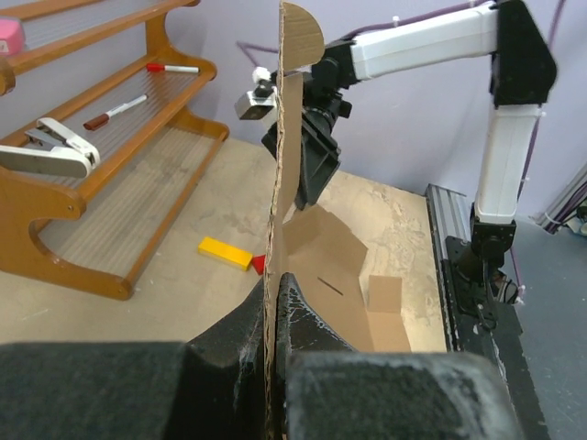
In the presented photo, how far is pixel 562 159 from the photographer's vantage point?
0.807 m

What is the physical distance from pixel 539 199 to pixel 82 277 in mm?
982

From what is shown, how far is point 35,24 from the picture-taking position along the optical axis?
40.6cm

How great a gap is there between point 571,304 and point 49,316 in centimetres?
88.3

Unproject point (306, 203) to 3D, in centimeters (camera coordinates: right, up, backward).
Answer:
(1.2, 2.7, -48.7)

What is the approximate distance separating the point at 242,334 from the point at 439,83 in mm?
811

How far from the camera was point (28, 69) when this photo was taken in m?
0.328

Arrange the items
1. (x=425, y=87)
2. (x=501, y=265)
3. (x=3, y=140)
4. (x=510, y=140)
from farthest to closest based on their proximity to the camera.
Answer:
(x=425, y=87), (x=501, y=265), (x=510, y=140), (x=3, y=140)

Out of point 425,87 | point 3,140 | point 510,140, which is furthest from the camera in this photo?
point 425,87

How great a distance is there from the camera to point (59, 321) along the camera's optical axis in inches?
17.66

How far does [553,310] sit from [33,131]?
2.900ft

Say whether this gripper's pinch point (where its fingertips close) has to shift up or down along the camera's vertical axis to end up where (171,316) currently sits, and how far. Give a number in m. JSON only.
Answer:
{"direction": "down", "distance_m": 0.104}

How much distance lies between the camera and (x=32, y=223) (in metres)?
0.419

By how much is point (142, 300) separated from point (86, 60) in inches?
16.07

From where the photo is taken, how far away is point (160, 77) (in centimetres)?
68.9

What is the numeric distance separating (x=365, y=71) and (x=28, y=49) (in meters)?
0.389

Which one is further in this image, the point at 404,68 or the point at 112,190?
the point at 112,190

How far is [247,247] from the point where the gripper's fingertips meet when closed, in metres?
0.474

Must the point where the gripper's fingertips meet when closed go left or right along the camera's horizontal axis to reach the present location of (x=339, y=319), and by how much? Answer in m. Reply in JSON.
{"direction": "right", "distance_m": 0.065}

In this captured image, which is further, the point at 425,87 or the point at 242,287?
the point at 425,87

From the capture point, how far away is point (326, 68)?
499 mm

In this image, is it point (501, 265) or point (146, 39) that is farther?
point (146, 39)

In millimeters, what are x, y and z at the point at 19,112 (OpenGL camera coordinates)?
(-364, 145, -461)

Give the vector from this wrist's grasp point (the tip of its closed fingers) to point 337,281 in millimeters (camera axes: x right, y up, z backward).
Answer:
(68, -64, -393)

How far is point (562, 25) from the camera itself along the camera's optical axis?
0.658 m

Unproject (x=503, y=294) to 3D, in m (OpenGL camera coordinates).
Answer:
(0.380, -0.133, -0.655)

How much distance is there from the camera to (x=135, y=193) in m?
0.652
